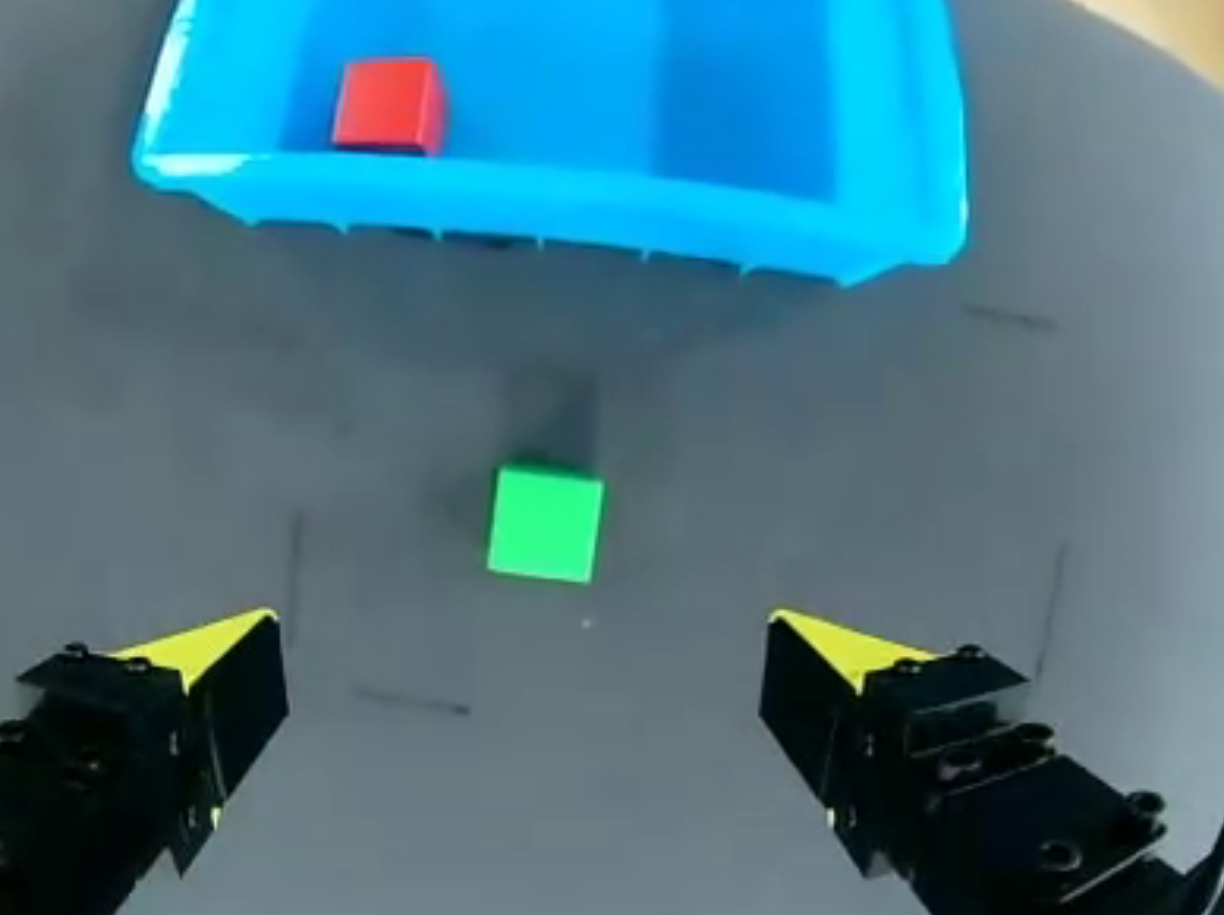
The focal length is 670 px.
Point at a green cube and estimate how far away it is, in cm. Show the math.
Pixel: (542, 507)
Edges: (537, 578), (552, 469)
Span in pixels = √((552 − 537)² + (578 − 469)²) = 110 px
Actual span ≈ 3.2 cm
Distance from the camera = focal length × actual span ÷ span in pixels = 670 × 3.2 ÷ 110 = 19.5 cm
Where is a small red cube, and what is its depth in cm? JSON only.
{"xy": [388, 102], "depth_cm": 19.0}
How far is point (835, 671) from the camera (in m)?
0.083
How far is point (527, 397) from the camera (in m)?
0.217
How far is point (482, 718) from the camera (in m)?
0.213
